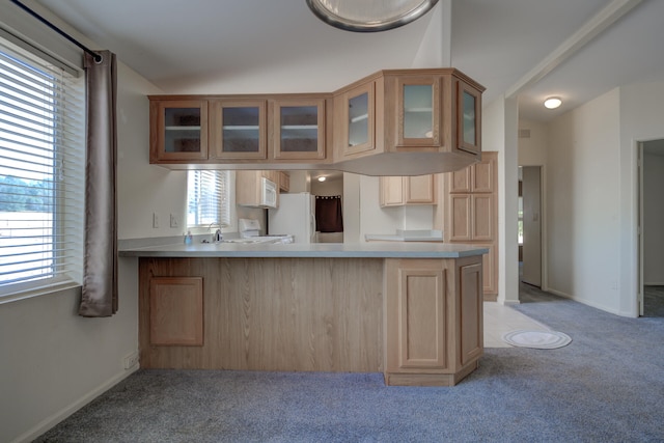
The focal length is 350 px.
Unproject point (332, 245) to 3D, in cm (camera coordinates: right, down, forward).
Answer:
(0, 19, 272)

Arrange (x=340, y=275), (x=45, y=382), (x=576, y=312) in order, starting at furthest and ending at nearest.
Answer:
(x=576, y=312), (x=340, y=275), (x=45, y=382)

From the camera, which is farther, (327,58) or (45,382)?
(327,58)

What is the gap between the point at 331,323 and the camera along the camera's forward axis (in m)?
2.50

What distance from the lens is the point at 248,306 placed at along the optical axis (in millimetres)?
2525

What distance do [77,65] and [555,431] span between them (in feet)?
10.7

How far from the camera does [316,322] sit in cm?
250

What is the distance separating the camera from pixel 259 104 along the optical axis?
2.72 metres

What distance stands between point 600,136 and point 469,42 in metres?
2.58

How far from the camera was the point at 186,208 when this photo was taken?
332 centimetres

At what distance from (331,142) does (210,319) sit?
5.23 ft

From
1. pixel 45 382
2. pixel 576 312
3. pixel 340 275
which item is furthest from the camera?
pixel 576 312

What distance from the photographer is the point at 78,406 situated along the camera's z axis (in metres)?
2.01

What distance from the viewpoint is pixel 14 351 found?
1.64 meters

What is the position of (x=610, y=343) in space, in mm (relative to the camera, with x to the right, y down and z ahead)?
(2441, 1073, 3064)

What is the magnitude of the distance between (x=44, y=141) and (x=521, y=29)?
133 inches

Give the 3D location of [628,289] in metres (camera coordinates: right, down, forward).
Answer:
(3.37, 0.78, 3.98)

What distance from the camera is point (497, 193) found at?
15.1 ft

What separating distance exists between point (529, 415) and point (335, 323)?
1.25m

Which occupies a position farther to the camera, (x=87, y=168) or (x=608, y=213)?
(x=608, y=213)

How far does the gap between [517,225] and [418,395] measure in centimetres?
319

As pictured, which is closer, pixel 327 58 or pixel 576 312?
pixel 327 58

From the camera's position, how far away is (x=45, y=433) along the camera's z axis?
1.78m
